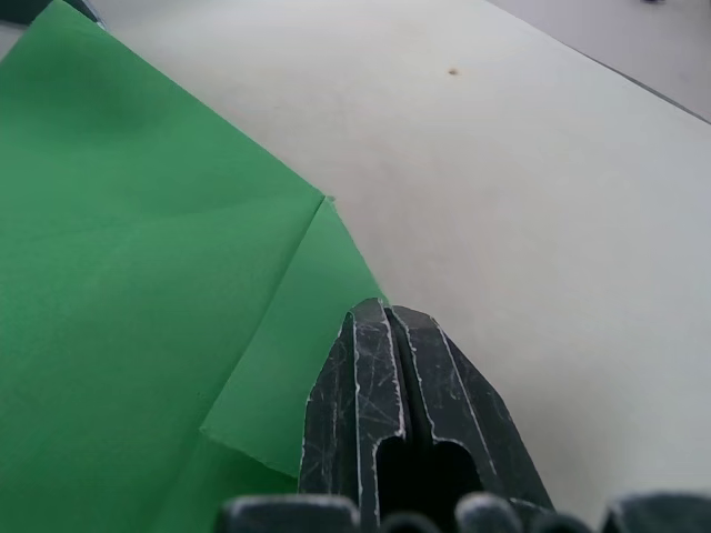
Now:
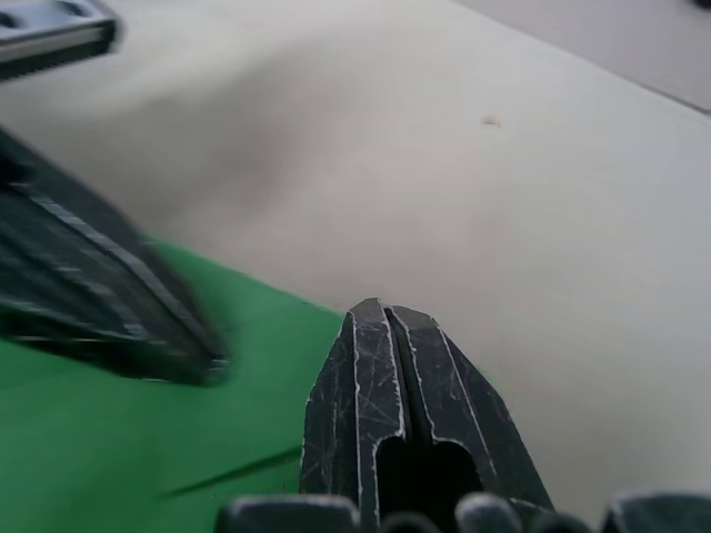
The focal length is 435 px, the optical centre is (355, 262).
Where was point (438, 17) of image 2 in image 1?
out of view
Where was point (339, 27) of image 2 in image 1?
out of view
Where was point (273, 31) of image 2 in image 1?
out of view
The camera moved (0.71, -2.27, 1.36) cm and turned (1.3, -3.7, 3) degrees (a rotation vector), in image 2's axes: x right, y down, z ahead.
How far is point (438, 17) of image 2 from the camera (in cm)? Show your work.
Same point in image 1: out of view, so can't triangulate
Depth by eye ~ 18.9 cm
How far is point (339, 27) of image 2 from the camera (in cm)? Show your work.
Same point in image 1: out of view, so can't triangulate
Depth by eye ~ 18.0 cm
